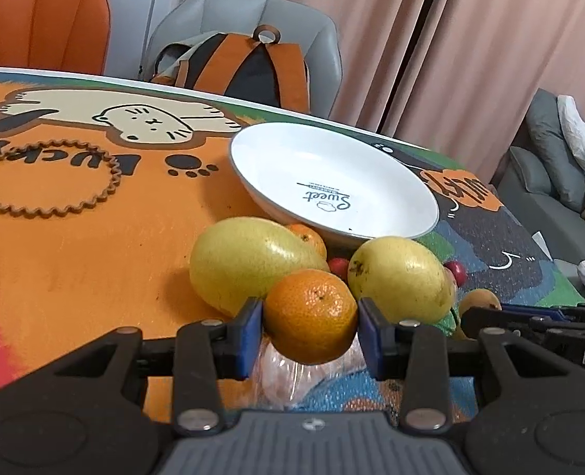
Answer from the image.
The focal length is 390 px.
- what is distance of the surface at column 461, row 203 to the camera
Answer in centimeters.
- About 49.4 centimeters.
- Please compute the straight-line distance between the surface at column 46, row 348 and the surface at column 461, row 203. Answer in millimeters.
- The distance is about 497 millimeters.
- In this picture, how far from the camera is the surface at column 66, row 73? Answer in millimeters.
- The depth is 494 millimeters.
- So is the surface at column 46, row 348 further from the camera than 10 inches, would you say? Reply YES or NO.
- NO
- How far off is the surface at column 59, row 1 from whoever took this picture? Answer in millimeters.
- About 769 millimeters.
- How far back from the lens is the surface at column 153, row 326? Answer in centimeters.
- Estimated at 21.5 centimeters.
